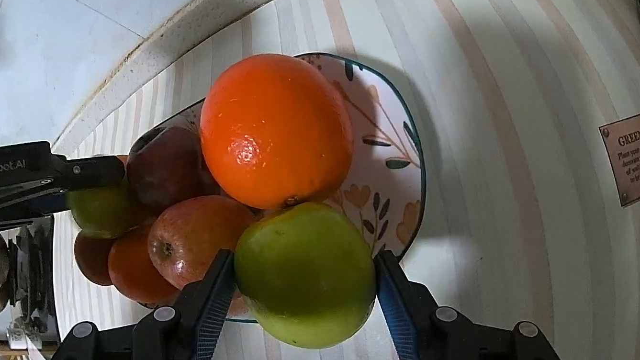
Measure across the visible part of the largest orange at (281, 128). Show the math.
Actual size ≈ 6.9 cm
Opposite edges: (201, 144), (348, 115)
Size in the image = √((348 − 201)² + (144 − 115)²) = 150 px
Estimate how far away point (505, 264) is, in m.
0.123
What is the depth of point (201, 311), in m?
0.076
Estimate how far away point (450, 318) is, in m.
0.069
